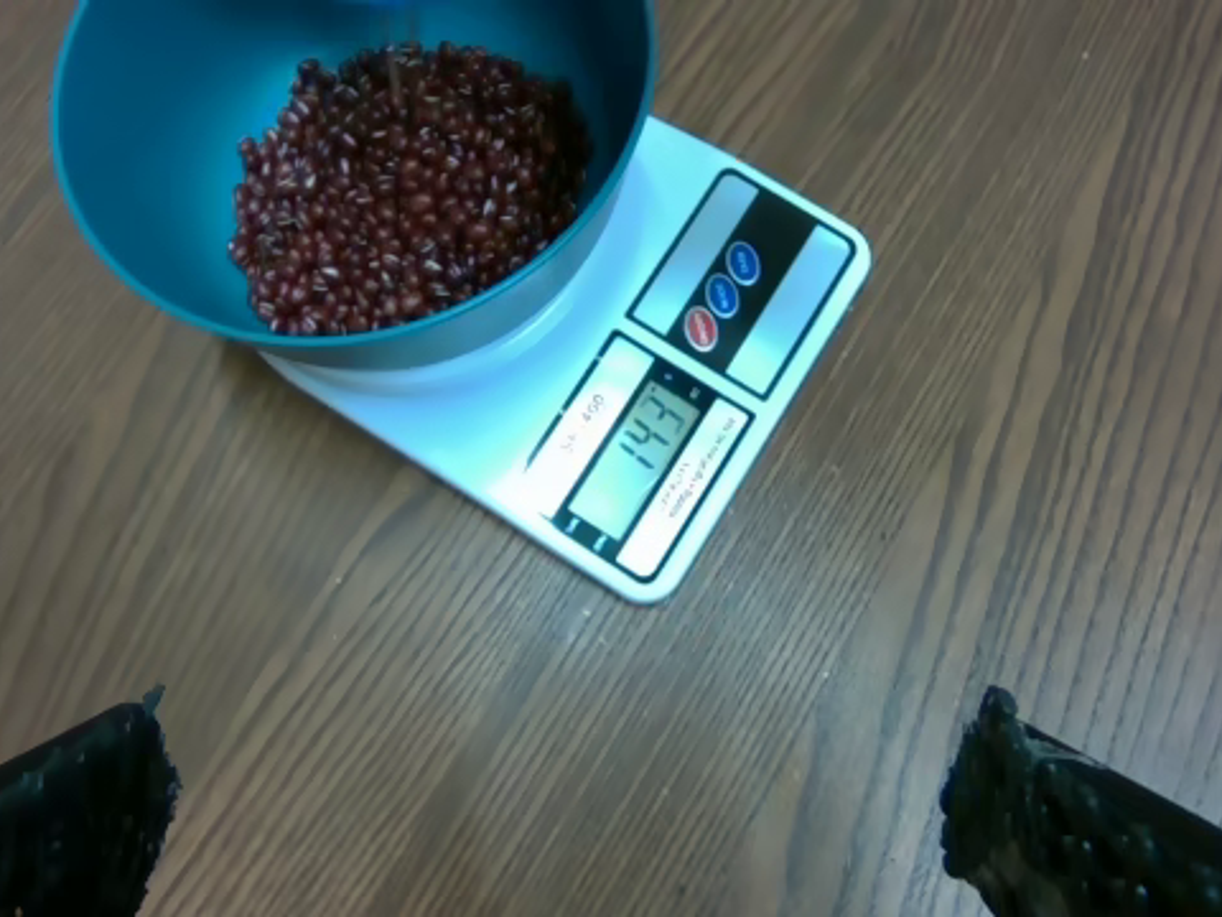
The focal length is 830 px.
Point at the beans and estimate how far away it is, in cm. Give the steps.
Location: (408, 189)
Edge pixels: (235, 218), (587, 145)
Span in the image = √((587 − 235)² + (218 − 145)²) = 359 px
True span ≈ 11.9 cm
Distance = focal length × true span ÷ span in the image = 830 × 11.9 ÷ 359 = 27.5 cm
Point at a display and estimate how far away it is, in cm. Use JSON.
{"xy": [647, 441], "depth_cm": 27.5}
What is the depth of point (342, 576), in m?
0.290
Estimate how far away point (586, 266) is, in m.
0.287
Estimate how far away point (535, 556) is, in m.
0.286
